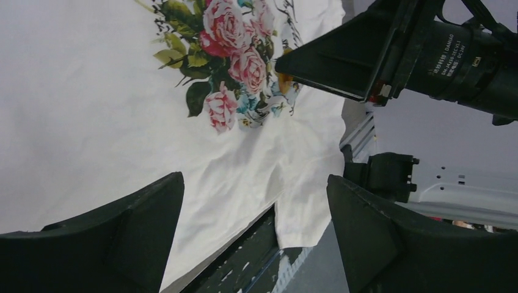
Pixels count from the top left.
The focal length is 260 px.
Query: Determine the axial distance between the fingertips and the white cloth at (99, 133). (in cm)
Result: 6.0
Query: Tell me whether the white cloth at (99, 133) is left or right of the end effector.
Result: left
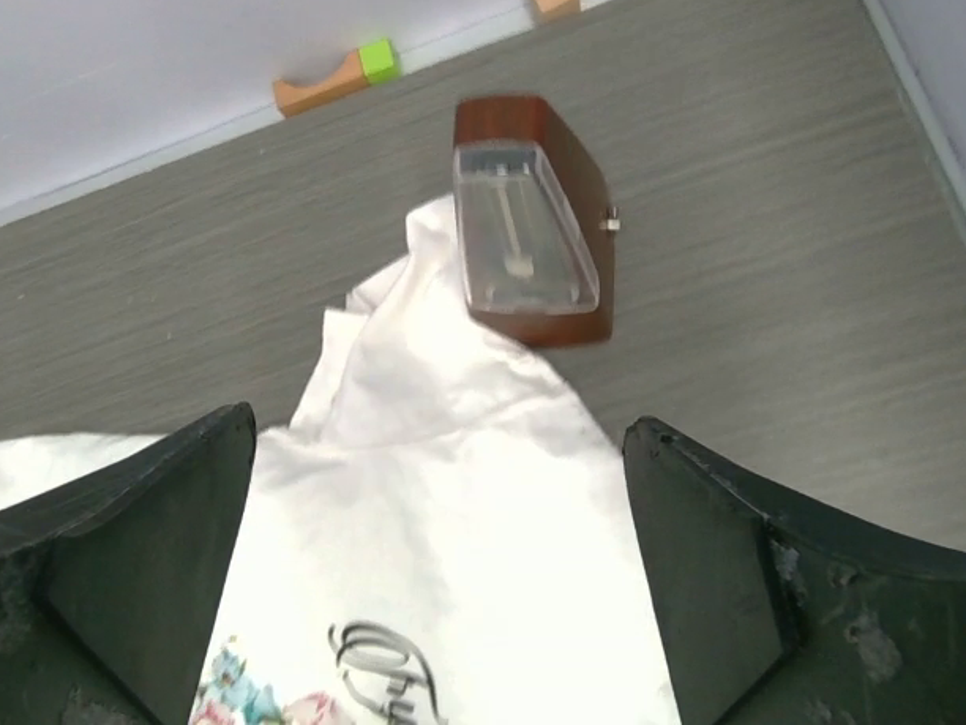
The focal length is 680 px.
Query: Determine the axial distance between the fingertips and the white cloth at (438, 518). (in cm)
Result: 11.9
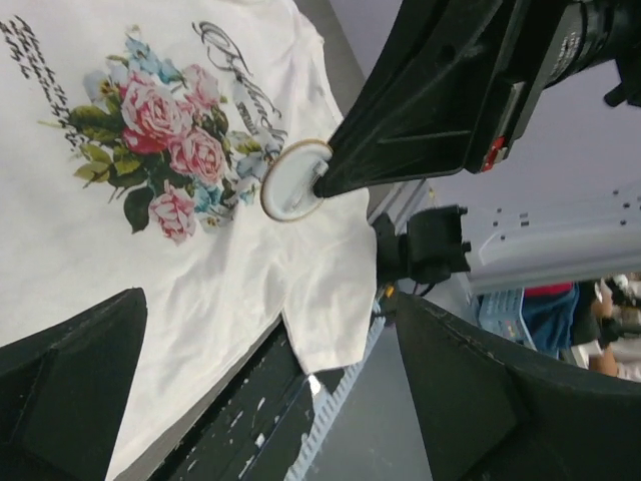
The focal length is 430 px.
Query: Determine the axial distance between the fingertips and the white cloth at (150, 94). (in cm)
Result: 29.3
